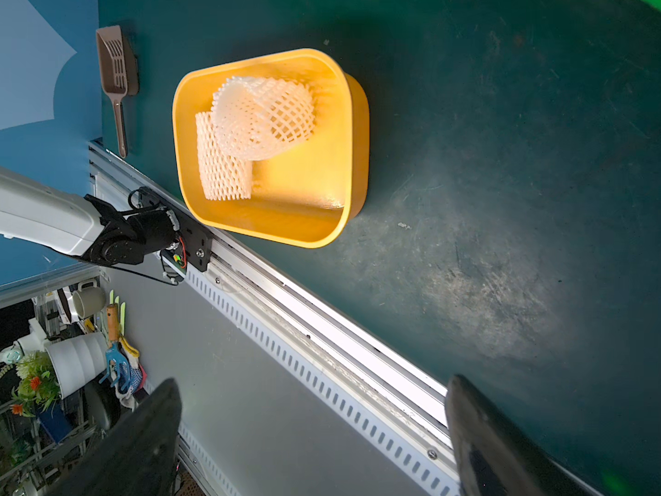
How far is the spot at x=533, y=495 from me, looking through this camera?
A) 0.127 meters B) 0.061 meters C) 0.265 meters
B
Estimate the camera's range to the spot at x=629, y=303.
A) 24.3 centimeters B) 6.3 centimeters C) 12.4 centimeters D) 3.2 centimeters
A
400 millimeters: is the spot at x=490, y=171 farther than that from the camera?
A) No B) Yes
A
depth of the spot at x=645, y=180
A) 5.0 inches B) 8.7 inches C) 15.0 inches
B
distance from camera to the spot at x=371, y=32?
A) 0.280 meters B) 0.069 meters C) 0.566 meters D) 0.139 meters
A
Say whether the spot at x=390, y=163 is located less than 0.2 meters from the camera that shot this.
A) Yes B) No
B
